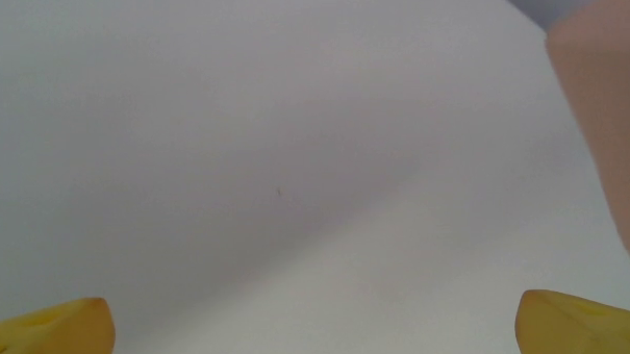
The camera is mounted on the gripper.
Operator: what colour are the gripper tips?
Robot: The gripper tips are yellow.
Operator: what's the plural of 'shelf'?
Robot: The plural of 'shelf' is 'shelves'.
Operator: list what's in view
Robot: There's a pale, flat surface, a plain tan object at the right edge, and the gripper's yellow tips in the bottom corners.
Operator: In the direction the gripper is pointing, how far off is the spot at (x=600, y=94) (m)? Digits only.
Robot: 0.014
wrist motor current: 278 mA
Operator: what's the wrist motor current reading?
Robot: 278 mA
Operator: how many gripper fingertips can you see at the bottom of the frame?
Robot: Two
